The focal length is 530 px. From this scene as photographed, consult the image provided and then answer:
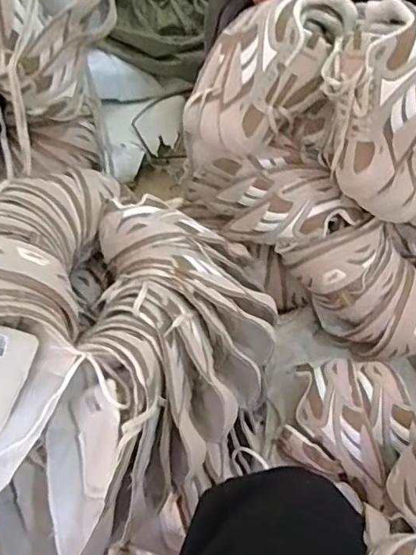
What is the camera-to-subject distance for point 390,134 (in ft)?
2.18

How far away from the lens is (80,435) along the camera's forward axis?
0.69 meters

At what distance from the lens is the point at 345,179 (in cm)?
72.3

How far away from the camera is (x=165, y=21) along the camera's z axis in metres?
1.39

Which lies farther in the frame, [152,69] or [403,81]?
[152,69]

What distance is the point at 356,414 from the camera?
72.3cm

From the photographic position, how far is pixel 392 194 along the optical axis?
0.72m

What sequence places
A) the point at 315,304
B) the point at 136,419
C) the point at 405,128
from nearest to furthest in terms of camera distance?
the point at 136,419
the point at 405,128
the point at 315,304

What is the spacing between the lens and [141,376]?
60.4 cm

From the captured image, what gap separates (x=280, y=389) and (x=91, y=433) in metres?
0.32

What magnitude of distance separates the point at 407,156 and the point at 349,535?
0.48 meters

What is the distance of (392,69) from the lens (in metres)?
0.62

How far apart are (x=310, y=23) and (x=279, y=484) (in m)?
0.60

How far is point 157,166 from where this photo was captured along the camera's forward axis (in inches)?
50.97

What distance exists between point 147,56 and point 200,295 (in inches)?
34.66

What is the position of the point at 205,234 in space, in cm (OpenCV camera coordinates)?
(0.0, -6.5, 78.9)

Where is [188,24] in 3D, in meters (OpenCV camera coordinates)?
(-0.043, -0.657, 1.375)

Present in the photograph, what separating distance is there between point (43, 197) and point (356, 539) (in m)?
0.61

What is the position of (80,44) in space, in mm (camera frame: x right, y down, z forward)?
(-181, -341, 798)

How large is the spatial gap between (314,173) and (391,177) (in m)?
0.15

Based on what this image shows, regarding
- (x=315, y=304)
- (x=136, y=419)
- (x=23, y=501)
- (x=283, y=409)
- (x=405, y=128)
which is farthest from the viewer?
(x=315, y=304)

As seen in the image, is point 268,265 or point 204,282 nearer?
point 204,282
